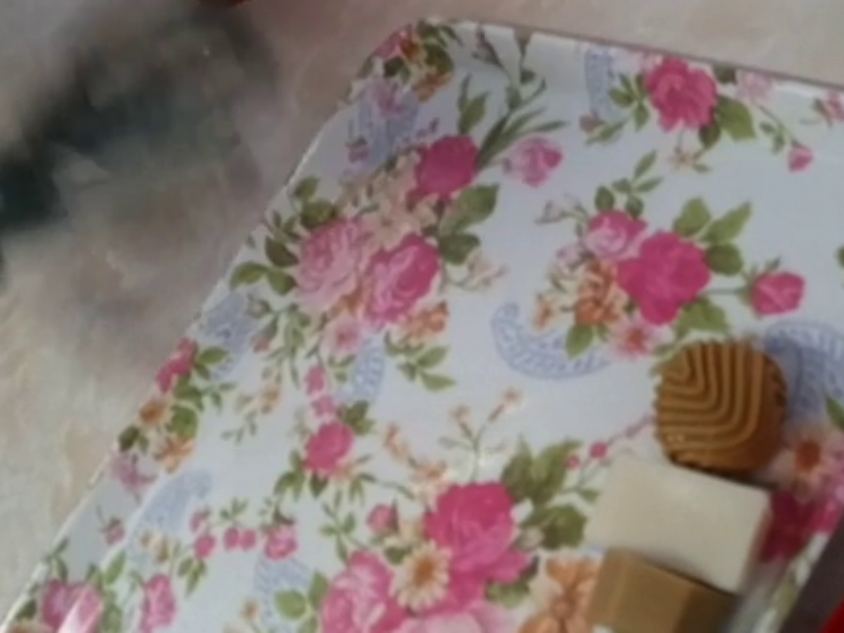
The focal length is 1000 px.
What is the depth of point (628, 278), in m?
0.254
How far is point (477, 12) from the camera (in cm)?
35.5
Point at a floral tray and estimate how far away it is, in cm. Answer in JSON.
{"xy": [354, 473], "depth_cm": 27.0}
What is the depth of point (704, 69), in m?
0.256
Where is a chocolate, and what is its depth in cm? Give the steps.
Location: (721, 389)
Endpoints: (656, 404), (783, 412)
Span in pixels = sqrt((783 - 656)**2 + (412 - 404)**2) = 127 px
True span ~ 2.7 cm
Distance = focal length * true span / span in pixels = 1000 * 2.7 / 127 = 21.3 cm
